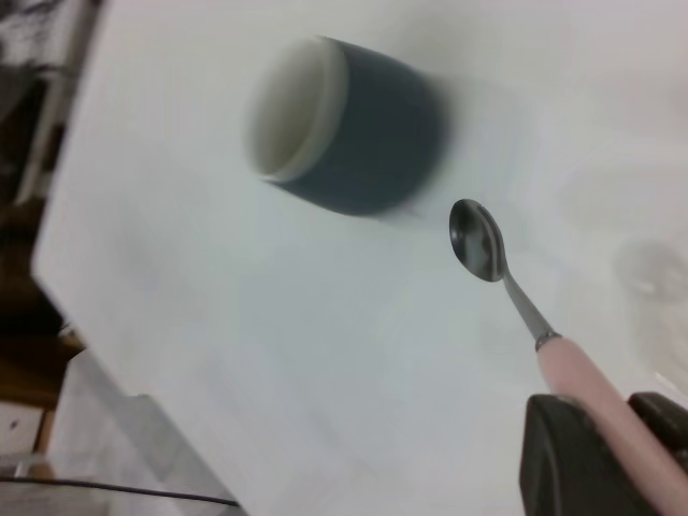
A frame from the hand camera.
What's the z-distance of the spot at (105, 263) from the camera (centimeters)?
73.2 centimeters
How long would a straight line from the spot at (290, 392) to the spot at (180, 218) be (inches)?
9.3 inches
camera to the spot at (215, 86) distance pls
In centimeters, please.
59.5 centimeters
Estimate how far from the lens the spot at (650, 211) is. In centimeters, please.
28.3 centimeters
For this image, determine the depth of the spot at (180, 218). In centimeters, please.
61.2 centimeters
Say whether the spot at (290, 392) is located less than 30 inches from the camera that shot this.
Yes
